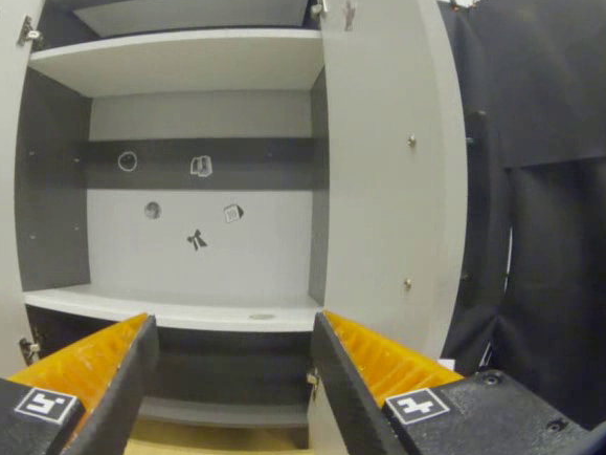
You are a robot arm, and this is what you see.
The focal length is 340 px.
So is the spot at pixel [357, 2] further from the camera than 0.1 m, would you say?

yes

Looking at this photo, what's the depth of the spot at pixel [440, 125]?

0.163 m

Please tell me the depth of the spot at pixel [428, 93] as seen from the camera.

0.168 m

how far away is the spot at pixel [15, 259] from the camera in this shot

0.381 m

